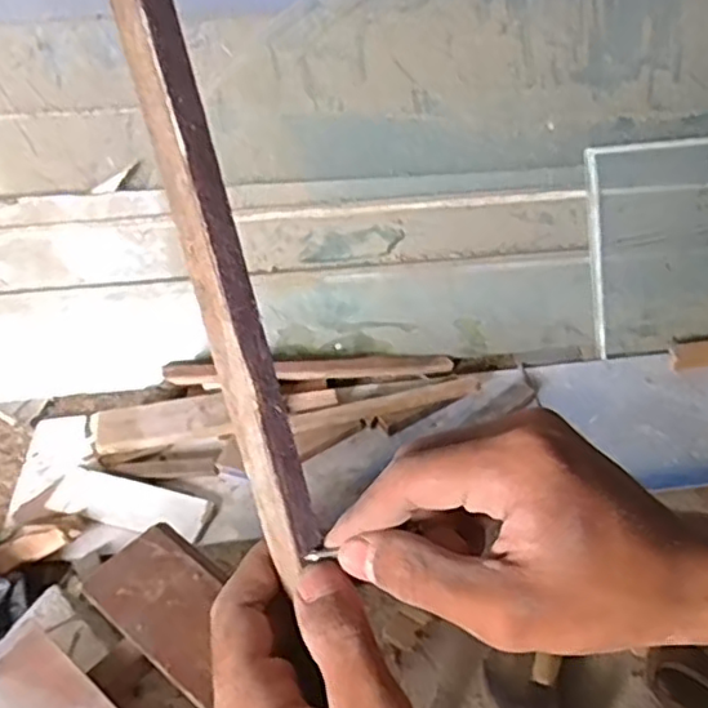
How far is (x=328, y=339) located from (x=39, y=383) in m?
0.397

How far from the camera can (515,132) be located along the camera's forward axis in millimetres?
963

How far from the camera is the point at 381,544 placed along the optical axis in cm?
24.5

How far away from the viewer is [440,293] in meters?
1.024

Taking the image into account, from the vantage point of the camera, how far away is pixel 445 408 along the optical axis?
97.3 cm

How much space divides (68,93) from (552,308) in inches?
26.72

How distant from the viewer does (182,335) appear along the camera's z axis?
108.3cm

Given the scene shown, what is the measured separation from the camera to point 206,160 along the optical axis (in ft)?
0.799

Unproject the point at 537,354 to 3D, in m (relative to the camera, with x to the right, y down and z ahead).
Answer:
(0.273, 0.002, 1.026)

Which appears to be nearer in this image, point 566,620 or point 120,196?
point 566,620

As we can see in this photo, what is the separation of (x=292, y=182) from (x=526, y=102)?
1.076ft

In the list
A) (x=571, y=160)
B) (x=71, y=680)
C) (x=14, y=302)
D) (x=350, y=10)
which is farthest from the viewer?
(x=14, y=302)

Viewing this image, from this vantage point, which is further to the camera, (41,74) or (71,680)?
(41,74)

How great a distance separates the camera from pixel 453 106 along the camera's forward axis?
949 millimetres

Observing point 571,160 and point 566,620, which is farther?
point 571,160

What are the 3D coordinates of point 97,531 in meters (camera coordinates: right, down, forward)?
(-0.291, 0.214, 0.919)

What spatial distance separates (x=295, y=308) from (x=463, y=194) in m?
0.280

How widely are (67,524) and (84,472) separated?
0.086m

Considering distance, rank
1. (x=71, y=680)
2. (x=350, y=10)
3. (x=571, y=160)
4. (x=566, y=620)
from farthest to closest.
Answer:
(x=571, y=160) > (x=350, y=10) > (x=71, y=680) > (x=566, y=620)

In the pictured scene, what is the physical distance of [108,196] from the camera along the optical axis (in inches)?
40.50

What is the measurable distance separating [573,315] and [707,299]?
0.199m

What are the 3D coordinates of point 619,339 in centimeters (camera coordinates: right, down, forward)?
(39.1, -1.9, 100.5)

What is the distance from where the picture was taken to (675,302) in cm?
98.9
